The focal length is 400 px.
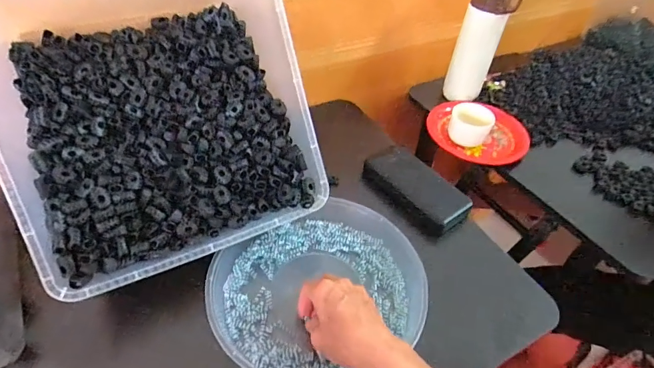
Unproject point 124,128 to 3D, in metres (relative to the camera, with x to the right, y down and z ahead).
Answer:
(-0.228, -0.063, 0.451)

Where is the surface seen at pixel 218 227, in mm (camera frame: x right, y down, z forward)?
(-121, 48, 445)

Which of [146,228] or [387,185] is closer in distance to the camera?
[146,228]

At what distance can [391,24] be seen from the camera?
72.6cm

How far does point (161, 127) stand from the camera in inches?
17.77

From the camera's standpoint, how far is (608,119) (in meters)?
0.73

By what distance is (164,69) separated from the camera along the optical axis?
47.7 cm

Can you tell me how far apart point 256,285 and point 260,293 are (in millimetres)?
12

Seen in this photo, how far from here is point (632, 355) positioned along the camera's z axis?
592 mm

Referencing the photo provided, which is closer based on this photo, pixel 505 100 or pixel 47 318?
pixel 47 318

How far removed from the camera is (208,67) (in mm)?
488

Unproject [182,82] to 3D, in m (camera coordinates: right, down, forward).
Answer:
(-0.172, -0.120, 0.475)

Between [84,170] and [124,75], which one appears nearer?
[84,170]

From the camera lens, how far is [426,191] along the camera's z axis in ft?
1.85

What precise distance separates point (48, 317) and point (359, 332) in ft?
1.05

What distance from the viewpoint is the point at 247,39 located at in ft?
1.63

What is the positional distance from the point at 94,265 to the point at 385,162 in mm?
395

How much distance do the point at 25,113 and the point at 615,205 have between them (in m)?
0.78

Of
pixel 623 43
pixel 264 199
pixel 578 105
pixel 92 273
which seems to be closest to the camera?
pixel 92 273

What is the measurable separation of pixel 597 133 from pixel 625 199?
15.8cm

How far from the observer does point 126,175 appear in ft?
1.40

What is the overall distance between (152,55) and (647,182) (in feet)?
2.42

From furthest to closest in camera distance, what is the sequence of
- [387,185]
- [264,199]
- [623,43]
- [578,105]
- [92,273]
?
[623,43] > [578,105] > [387,185] > [264,199] > [92,273]
